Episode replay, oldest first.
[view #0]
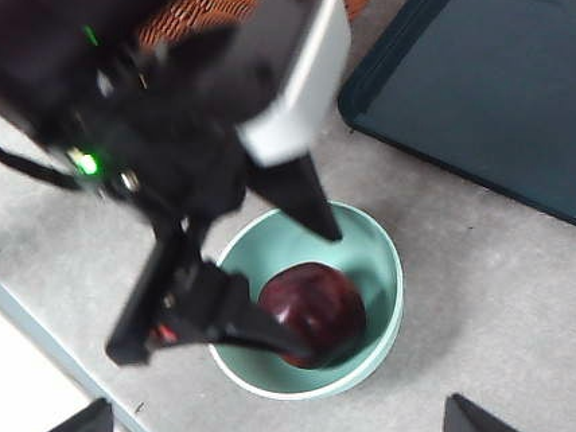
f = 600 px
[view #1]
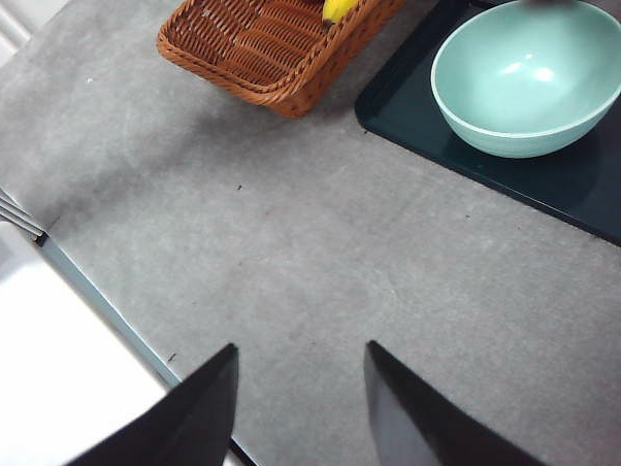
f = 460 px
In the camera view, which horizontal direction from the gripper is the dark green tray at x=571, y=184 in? right
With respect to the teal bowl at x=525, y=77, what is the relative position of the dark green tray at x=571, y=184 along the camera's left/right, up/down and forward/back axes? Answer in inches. 0.4 right, 3.5 down and 1.7 back
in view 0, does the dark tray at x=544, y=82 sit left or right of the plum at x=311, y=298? right
